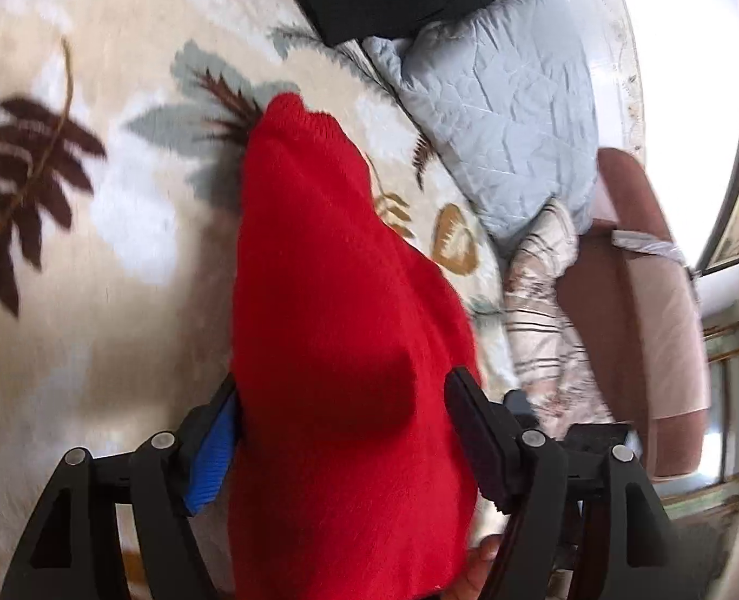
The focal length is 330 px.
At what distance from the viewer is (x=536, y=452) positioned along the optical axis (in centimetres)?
7.1

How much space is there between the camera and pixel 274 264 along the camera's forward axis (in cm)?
11.7

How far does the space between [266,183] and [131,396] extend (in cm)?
10.4

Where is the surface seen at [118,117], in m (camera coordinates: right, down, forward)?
(-0.112, -0.081, 0.101)

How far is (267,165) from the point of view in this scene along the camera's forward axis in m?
0.137

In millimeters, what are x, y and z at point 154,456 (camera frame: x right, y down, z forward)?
(-52, 40, 63)

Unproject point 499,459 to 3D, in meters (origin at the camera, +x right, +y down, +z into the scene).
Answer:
(0.034, 0.041, 0.074)

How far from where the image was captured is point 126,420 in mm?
94

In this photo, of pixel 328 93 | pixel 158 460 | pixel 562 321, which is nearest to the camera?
pixel 158 460

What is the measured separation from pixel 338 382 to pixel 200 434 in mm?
46

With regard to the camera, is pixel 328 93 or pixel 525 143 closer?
pixel 328 93

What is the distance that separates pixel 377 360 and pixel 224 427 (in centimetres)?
5.4

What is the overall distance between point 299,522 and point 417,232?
309mm

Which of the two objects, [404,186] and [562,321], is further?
[562,321]

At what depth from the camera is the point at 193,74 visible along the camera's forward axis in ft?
0.454

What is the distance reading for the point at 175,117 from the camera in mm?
128

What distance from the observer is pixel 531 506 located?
55mm

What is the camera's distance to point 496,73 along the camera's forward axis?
0.353 m

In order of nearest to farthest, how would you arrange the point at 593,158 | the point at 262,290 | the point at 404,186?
the point at 262,290
the point at 404,186
the point at 593,158

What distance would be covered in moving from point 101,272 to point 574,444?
0.343 meters

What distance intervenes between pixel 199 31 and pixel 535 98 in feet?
1.576

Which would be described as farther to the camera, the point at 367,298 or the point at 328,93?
the point at 328,93

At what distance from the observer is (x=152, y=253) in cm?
11.5
